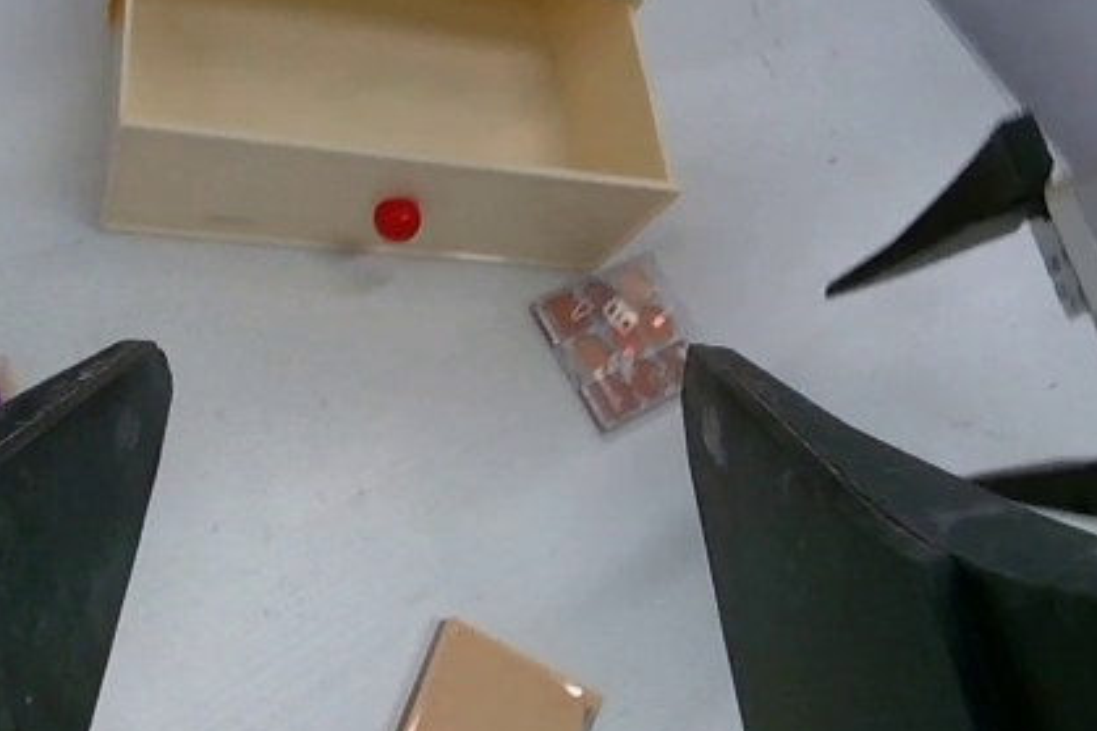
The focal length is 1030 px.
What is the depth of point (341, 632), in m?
0.368
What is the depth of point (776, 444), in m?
0.107
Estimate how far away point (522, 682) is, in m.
0.378
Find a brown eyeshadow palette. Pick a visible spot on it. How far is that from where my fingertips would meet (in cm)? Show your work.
Where the fingertips would meet: pixel (419, 369), depth ≈ 14.9 cm
Brown eyeshadow palette: pixel (613, 328), depth ≈ 47.2 cm
Ahead = object depth − fingertip depth = 47.2 − 14.9 = 32.3 cm
Right of the fingertips ≈ 7.7 cm
Down from the fingertips ≈ 1.8 cm
Distance = √(ahead² + right² + down²) = √(32.3² + 7.7² + 1.8²) = 33.3 cm
